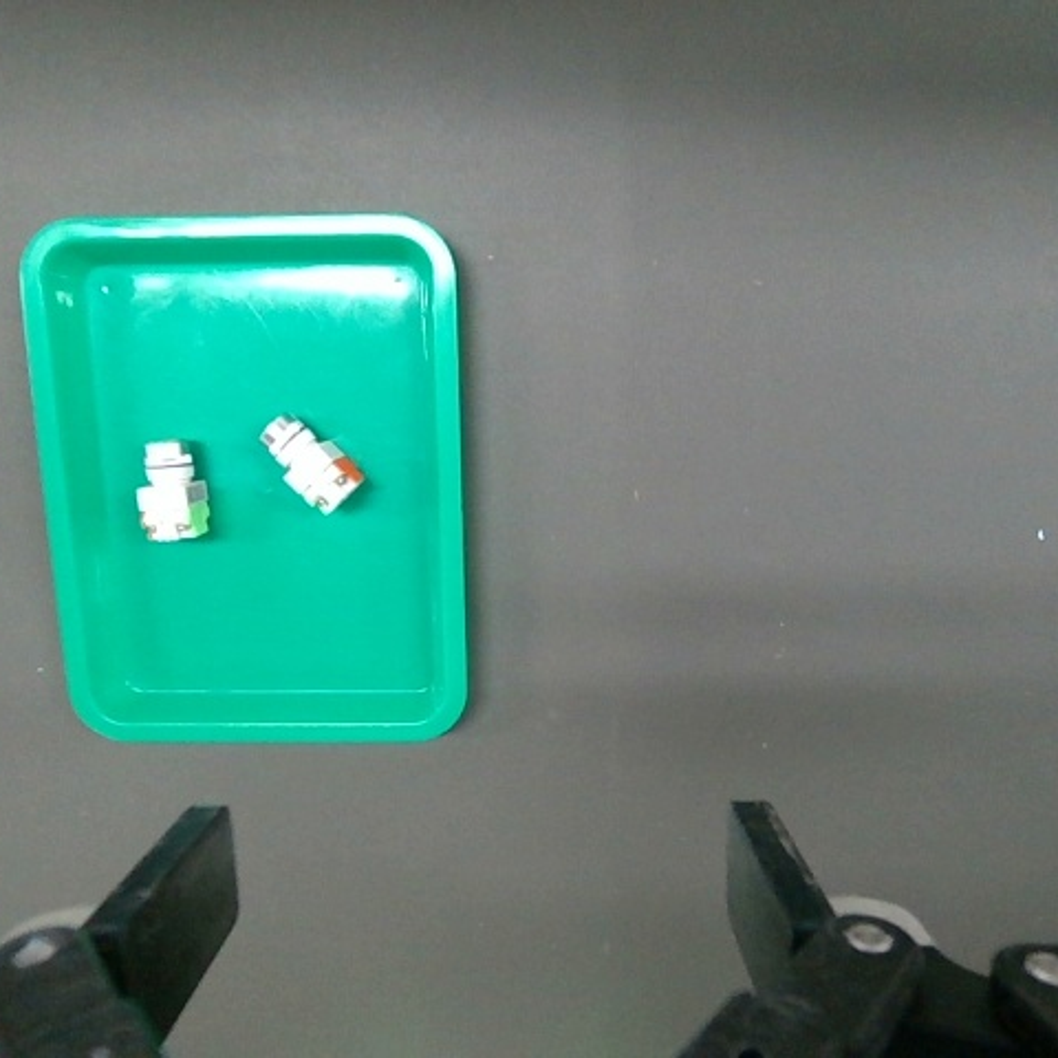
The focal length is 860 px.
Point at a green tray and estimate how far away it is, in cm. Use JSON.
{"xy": [294, 627], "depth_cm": 57.9}
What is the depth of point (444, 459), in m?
0.528
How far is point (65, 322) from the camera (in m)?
0.533
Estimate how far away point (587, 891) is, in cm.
61.5
